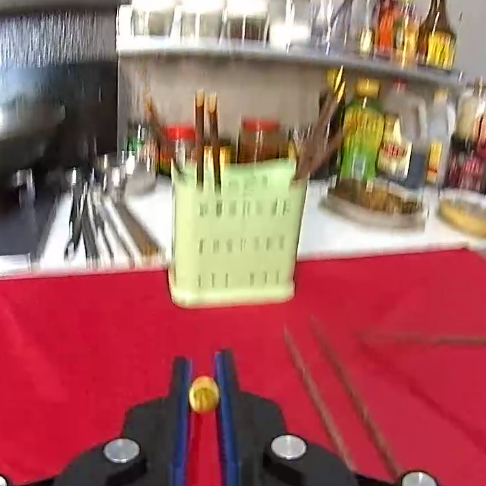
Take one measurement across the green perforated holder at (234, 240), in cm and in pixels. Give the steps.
Real size ~ 13.4 cm
Edges: (173, 233), (299, 233)
Apparent size = 299 - 173 = 126 px
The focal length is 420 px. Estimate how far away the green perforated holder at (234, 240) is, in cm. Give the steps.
Distance from the camera = focal length * real size / apparent size = 420 * 13.4 / 126 = 44.7 cm
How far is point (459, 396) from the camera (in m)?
0.33
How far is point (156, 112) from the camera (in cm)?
86.3
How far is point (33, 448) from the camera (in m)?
0.28
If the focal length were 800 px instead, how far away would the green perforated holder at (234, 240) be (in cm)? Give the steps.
Distance from the camera = focal length * real size / apparent size = 800 * 13.4 / 126 = 85.1 cm
